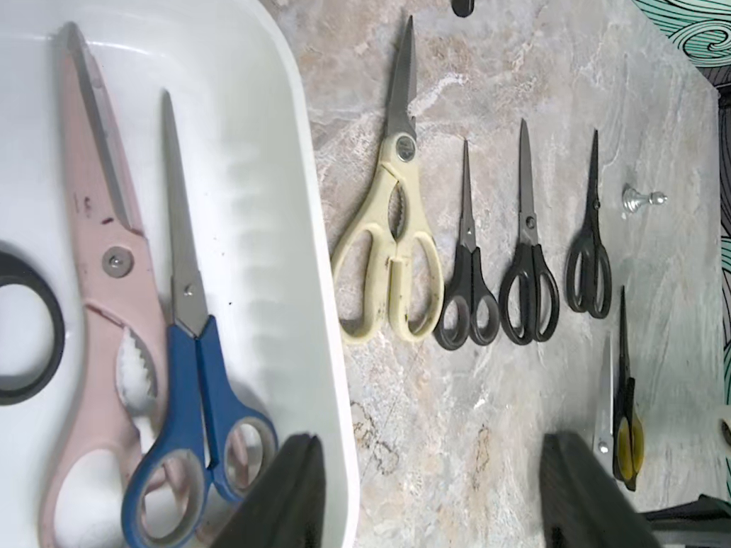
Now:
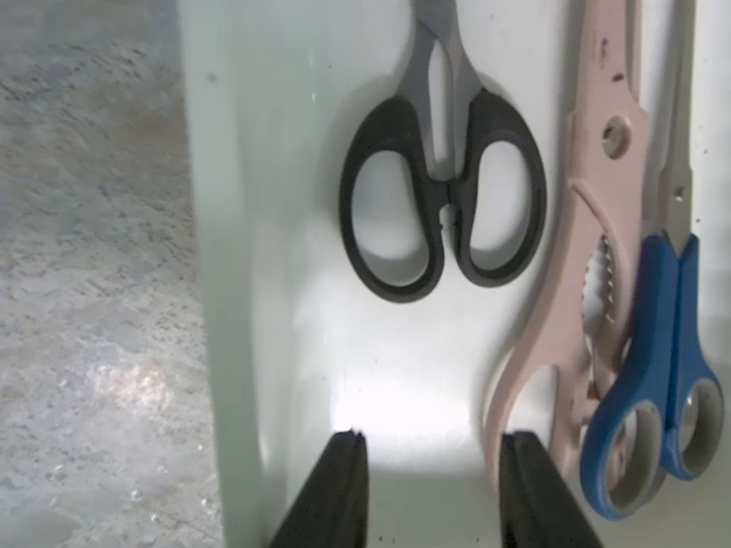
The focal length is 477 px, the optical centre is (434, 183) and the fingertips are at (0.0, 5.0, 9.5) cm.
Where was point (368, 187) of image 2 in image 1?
out of view
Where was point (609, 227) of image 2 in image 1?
[131, 328]
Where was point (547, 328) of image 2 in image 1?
[80, 421]
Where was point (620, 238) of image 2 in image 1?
[143, 333]
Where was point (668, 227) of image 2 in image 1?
[181, 316]
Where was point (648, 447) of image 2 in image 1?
[195, 487]
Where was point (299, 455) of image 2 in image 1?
out of view
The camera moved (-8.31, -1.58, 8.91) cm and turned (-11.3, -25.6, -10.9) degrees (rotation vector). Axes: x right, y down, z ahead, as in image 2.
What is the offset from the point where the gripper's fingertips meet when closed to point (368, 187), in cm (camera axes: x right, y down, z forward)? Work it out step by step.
Same point in image 1: out of view, so can't triangulate
Estimated depth: about 12.7 cm
Right of the camera = (x - centre x) * depth / focal length = (368 - 434) * 12.7 / 477 = -1.8 cm
Down from the camera = (y - centre y) * depth / focal length = (187 - 183) * 12.7 / 477 = 0.1 cm
Offset = (right, down, depth) - fingertips = (-1.8, 0.1, 12.7) - (0.0, 5.0, 9.5) = (-1.8, -4.9, 3.2) cm
Between the fingers? no
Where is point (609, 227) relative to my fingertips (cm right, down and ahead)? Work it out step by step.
Same point in image 1: (131, 328)
Lens distortion: small
Corrected for the turn = (131, 328) rotated by (11.3, 25.6, 10.9) degrees = (371, 184)
Parallax in x = 371 - 609 = -238 px
Pixels from centre = 371 - 434 = -63 px
Depth = (focal length * move right - pixels from centre * move ahead) / parallax = (477 * (-8.31) - (-63) * 8.91) / (-238) = (-3963.87 - (-561.33)) / (-238) = -3402.54 / (-238) = 14.3 cm
Right of the camera = (x - centre x) * depth / focal length = (609 - 434) * 14.3 / 477 = 5.2 cm
Down from the camera = (y - centre y) * depth / focal length = (227 - 183) * 14.3 / 477 = 1.3 cm
Offset = (right, down, depth) - fingertips = (5.2, 1.3, 14.3) - (0.0, 5.0, 9.5) = (5.2, -3.7, 4.8) cm
Between the fingers? no
